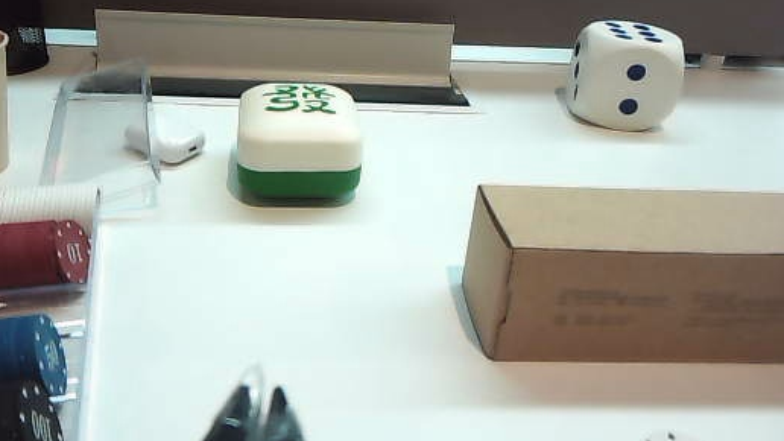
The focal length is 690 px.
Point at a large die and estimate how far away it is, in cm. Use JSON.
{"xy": [626, 64], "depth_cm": 60.2}
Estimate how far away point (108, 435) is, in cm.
29.7
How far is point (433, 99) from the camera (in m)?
0.671
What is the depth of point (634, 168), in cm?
55.8
